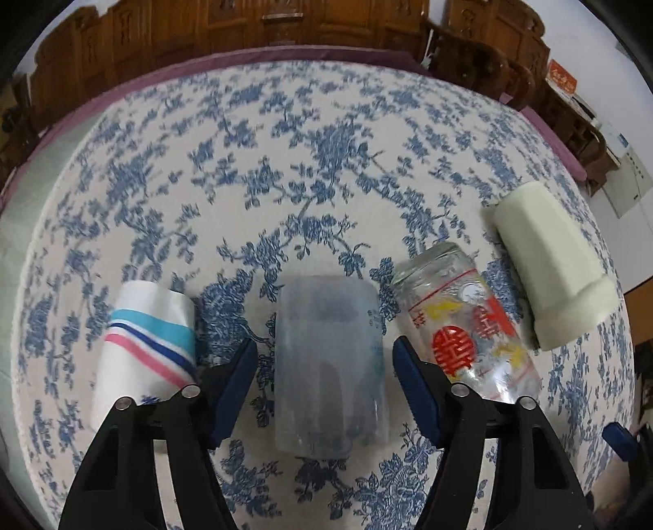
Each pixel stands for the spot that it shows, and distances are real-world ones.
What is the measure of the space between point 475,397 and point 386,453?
9.6 centimetres

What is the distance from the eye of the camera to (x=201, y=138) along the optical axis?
222 mm

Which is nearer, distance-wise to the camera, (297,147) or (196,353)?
(196,353)

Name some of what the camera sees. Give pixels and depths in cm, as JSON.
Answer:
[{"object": "frosted translucent plastic cup", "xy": [329, 363], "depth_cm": 8.9}, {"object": "striped paper cup", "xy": [147, 347], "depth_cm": 9.4}]

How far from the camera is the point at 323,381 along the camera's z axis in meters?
0.086

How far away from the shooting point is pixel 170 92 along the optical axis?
27.6cm

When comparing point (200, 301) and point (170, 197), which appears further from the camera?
point (170, 197)

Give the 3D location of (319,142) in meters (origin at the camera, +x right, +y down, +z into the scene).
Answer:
(-0.007, -0.136, 0.228)

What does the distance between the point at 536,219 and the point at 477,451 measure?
0.616 ft

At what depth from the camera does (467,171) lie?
239 mm

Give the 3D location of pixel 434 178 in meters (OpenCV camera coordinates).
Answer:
(0.110, -0.100, 0.224)

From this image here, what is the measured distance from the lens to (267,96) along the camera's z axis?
265mm

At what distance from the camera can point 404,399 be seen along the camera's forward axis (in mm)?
143

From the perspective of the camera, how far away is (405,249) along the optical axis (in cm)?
18.7

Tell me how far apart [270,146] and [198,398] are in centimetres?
22.8

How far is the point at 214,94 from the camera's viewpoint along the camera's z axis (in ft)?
0.875

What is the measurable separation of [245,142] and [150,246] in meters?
0.139

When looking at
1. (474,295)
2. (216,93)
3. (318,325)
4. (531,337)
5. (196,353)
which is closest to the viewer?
(318,325)
